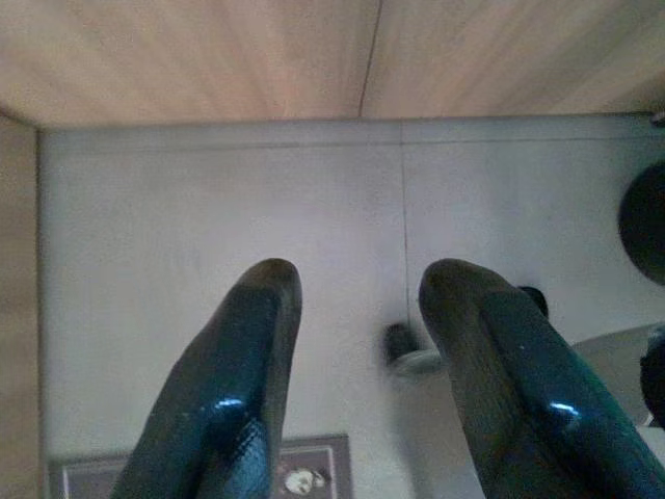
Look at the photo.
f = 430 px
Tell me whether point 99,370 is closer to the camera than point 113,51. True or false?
false
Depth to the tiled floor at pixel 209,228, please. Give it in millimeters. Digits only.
656
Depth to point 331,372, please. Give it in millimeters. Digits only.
648
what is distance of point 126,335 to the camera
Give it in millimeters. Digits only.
651
